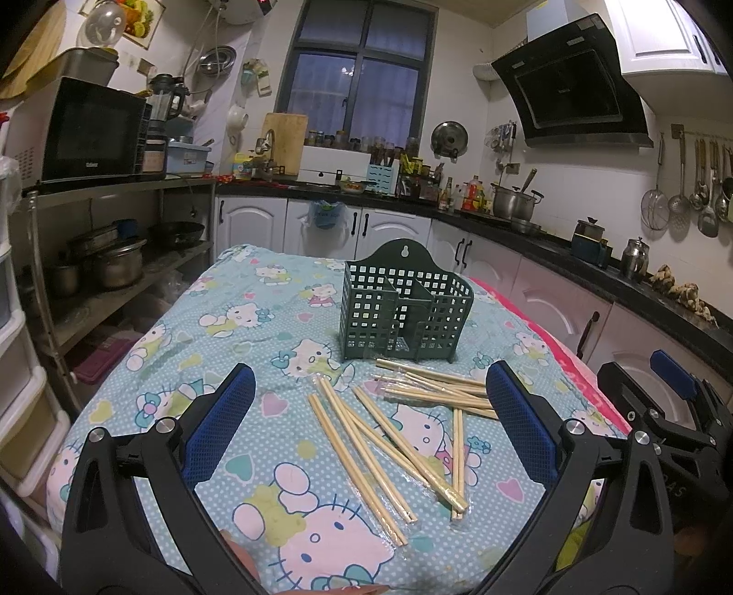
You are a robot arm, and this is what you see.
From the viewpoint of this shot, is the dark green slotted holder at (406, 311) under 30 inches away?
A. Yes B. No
A
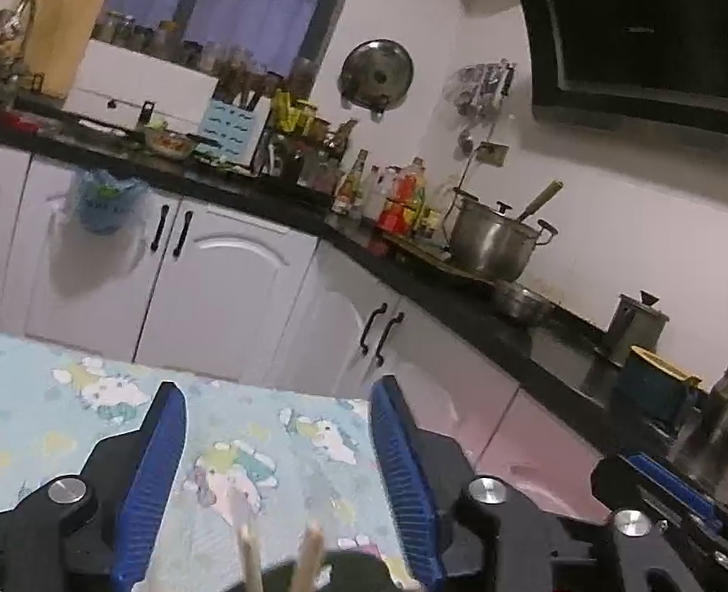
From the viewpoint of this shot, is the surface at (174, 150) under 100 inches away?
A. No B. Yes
B
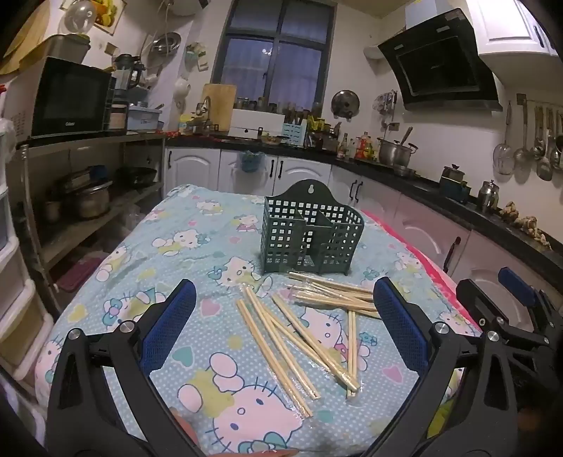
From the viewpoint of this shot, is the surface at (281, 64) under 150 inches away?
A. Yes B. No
A
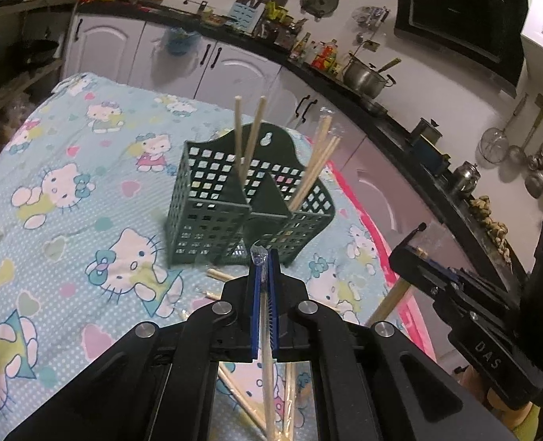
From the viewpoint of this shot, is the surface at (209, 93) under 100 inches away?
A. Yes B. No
A
